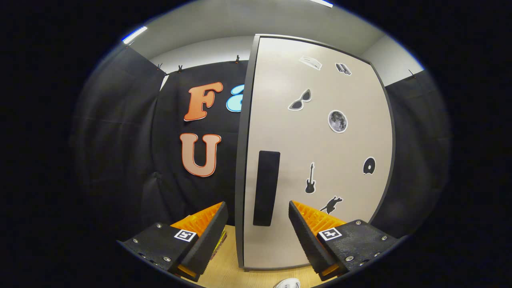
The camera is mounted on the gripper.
Query: Before I do anything, I need to know how wide the tall dark vertical handle seen at (269, 156) is. Report lengths in millimeters. Use a full sentence.
Result: Edge to edge, the tall dark vertical handle seen at (269, 156) spans 32 mm.
Query: Range to the tall dark vertical handle seen at (269, 156) in millimeters? Use a full sentence.
Result: The camera's distance to the tall dark vertical handle seen at (269, 156) comes out to 199 mm.
